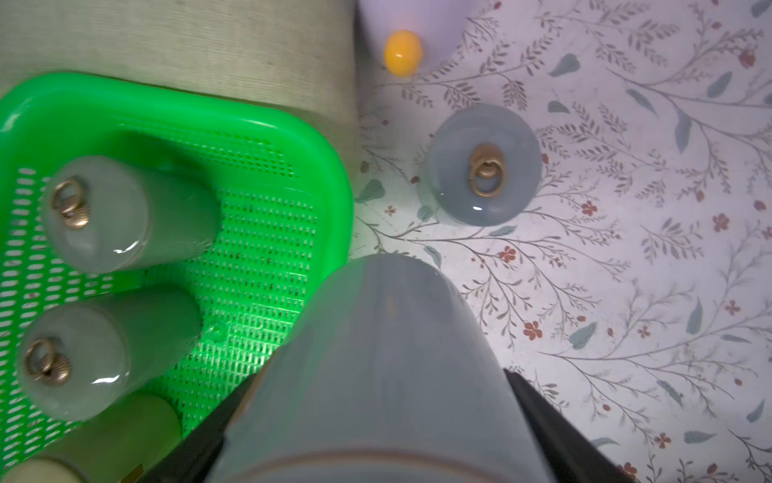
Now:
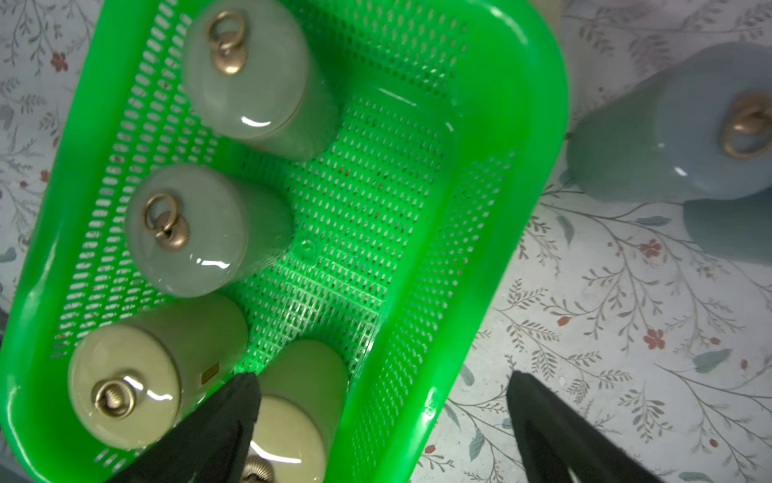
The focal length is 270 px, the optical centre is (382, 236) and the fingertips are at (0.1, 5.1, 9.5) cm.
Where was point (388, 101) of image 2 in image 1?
[257, 188]
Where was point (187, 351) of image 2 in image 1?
[99, 466]
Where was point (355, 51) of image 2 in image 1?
[214, 159]
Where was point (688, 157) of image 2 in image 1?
[458, 202]
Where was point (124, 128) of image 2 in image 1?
[6, 286]
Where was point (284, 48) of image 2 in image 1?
[123, 194]
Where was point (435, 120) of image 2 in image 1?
[301, 193]
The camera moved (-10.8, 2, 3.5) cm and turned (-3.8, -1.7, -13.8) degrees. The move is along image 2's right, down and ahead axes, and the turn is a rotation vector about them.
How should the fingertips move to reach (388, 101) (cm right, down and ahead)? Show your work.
In image 1: (257, 188)
Lens distortion: small
With the camera's turn undone = (257, 188) rotated by (3.8, 1.7, 13.8) degrees = (282, 142)
Parallax in x = 282 - 388 = -106 px
Pixels from centre = 282 - 382 = -100 px
Depth = (focal length * move right - pixels from centre * move ahead) / parallax = (270 * (-10.8) - (-100) * 3.5) / (-106) = (-2916 - (-350)) / (-106) = -2566 / (-106) = 24.2 cm
Right of the camera: about 0.5 cm
Down from the camera: about -11.3 cm
Offset = (right, down, depth) - fingertips = (0.5, -11.3, 24.2) - (0.1, 5.1, 9.5) = (0.4, -16.4, 14.7) cm
Would the fingertips close on that exact spot? no
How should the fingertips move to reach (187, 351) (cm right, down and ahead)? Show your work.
In image 1: (99, 466)
Lens distortion: small
With the camera's turn undone = (99, 466) rotated by (3.8, 1.7, 13.8) degrees = (86, 364)
Parallax in x = 86 - 187 = -101 px
Pixels from centre = 86 - 382 = -296 px
Depth = (focal length * move right - pixels from centre * move ahead) / parallax = (270 * (-10.8) - (-296) * 3.5) / (-101) = (-2916 - (-1036)) / (-101) = -1880 / (-101) = 18.6 cm
Right of the camera: about -13.5 cm
Down from the camera: about 7.4 cm
Offset = (right, down, depth) - fingertips = (-13.5, 7.4, 18.6) - (0.1, 5.1, 9.5) = (-13.6, 2.3, 9.1) cm
Would the fingertips close on that exact spot? no
